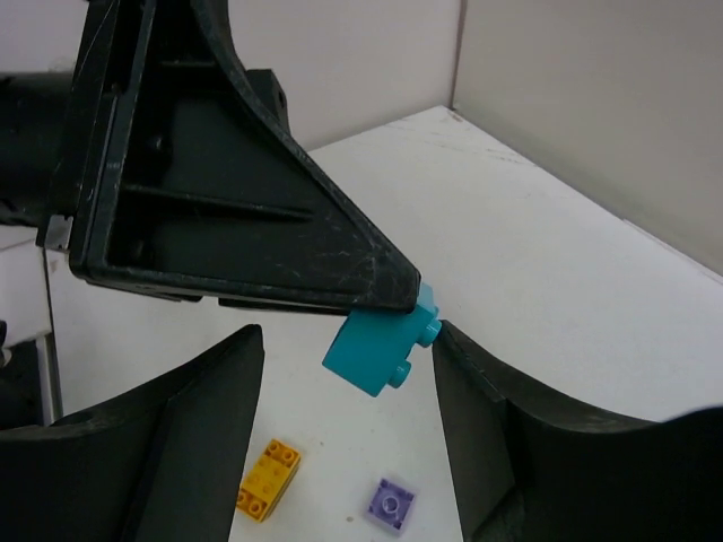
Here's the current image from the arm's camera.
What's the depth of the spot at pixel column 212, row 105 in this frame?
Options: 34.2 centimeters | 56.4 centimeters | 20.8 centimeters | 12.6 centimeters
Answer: 12.6 centimeters
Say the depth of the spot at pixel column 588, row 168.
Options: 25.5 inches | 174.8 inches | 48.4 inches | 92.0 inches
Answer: 25.5 inches
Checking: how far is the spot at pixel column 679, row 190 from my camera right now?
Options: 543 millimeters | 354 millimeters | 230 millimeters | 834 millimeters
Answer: 543 millimeters
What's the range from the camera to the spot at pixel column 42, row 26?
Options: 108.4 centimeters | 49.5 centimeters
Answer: 49.5 centimeters
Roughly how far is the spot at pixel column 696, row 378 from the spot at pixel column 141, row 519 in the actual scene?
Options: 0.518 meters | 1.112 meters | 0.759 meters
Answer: 0.518 meters
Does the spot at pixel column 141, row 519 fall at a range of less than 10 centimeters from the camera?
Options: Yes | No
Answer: Yes
